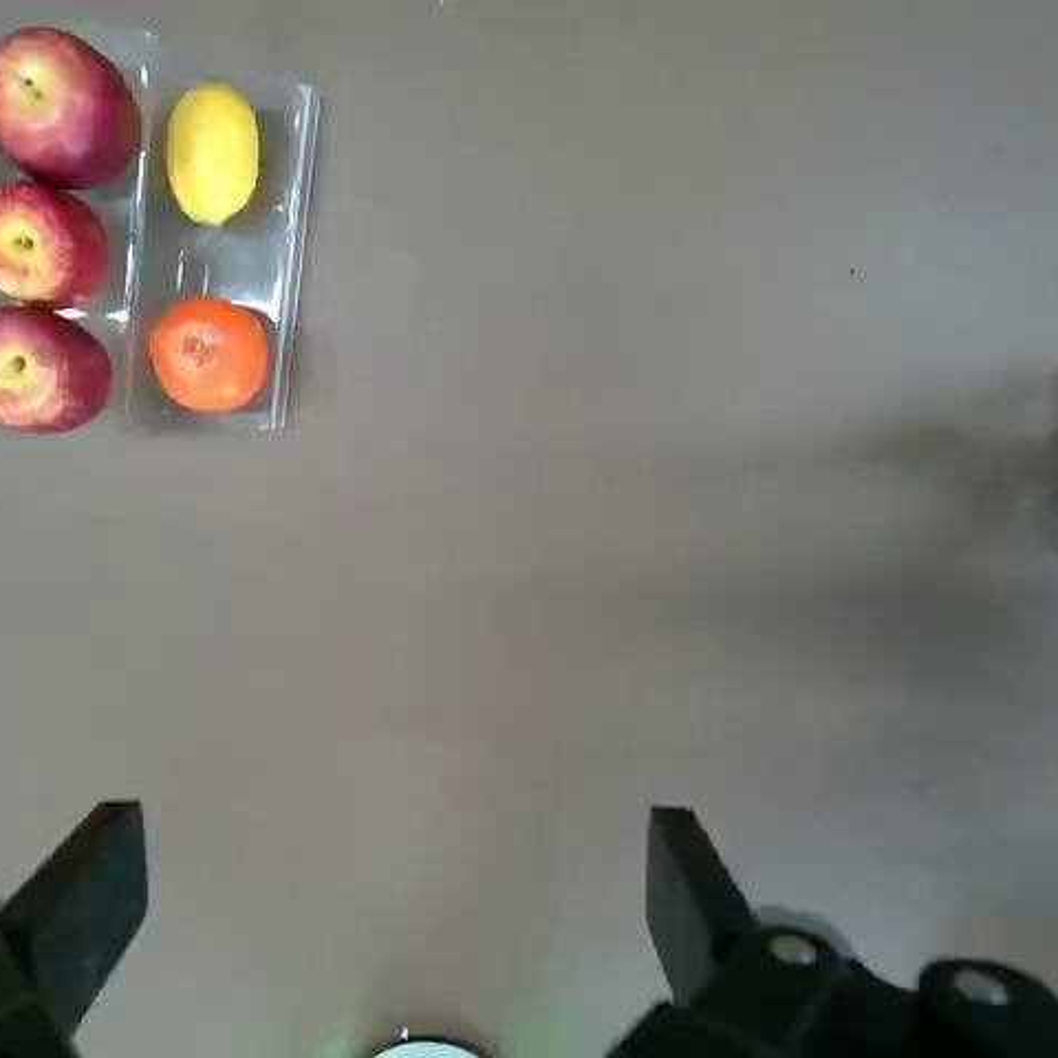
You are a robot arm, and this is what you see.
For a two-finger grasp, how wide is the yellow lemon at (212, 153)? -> 5.7 cm
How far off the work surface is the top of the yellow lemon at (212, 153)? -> 7.6 cm
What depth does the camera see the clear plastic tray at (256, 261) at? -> 60.3 cm
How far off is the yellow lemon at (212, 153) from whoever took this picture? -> 52.5 cm
